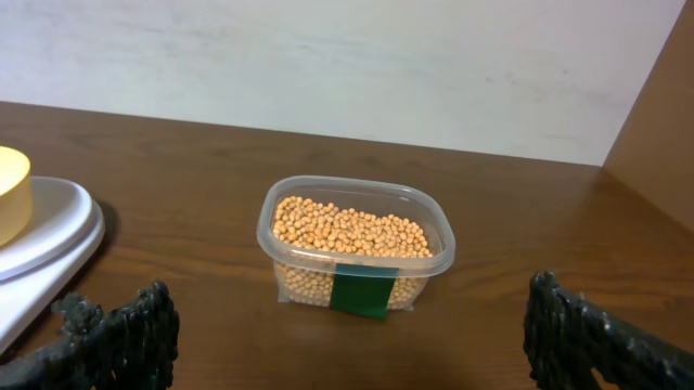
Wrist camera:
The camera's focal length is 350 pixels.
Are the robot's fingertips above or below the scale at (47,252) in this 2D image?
below

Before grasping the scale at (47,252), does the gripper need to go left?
yes

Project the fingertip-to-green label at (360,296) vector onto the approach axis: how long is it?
146 mm

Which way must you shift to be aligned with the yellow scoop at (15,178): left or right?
left

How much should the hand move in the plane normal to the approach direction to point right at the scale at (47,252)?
left by 230 mm, then down by 82 mm

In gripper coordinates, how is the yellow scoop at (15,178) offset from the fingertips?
left by 246 mm, then down by 27 mm, then forward by 168 mm

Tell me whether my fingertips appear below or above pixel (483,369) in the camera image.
above

